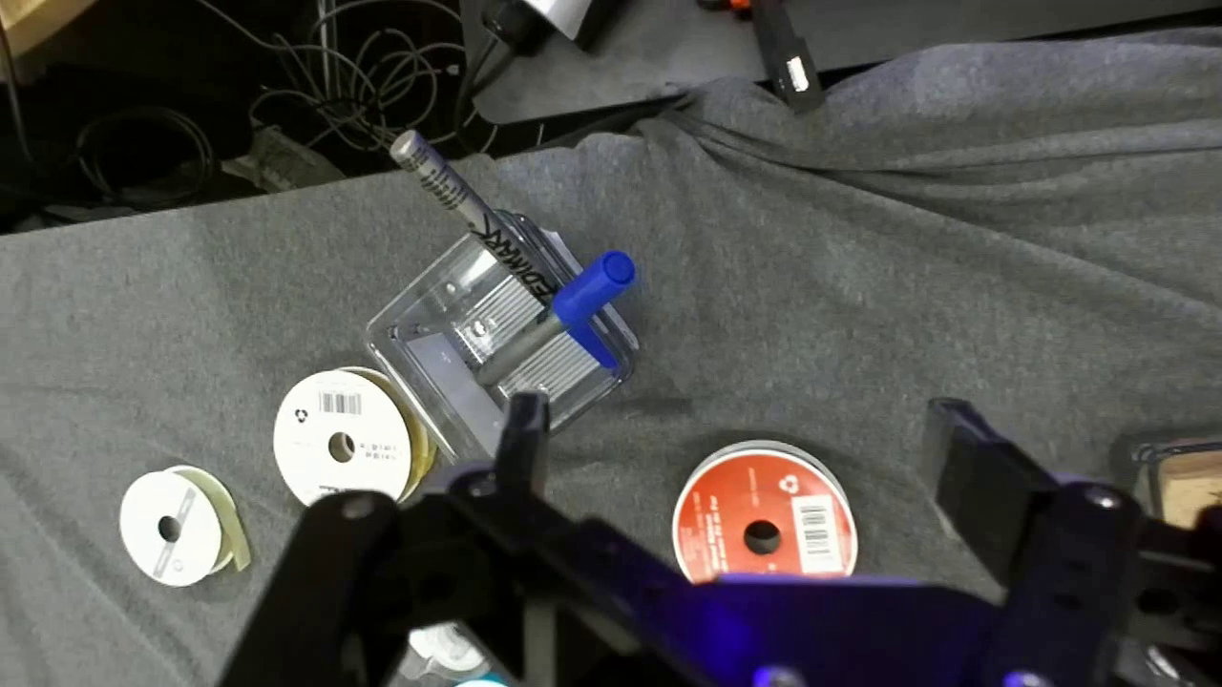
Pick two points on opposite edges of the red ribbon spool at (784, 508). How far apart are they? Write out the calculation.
Actual size ≈ 9.6 cm
Edges: (673, 512), (849, 506)
Apparent size = sqrt((849 - 673)^2 + (512 - 506)^2) = 176 px
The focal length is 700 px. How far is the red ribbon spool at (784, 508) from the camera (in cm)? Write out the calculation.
Depth = focal length * actual size / apparent size = 700 * 9.6 / 176 = 38.2 cm
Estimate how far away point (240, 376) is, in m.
0.490
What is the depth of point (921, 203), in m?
0.371
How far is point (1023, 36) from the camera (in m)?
0.354
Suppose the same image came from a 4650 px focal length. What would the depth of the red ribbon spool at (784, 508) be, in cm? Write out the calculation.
Depth = focal length * actual size / apparent size = 4650 * 9.6 / 176 = 253.6 cm
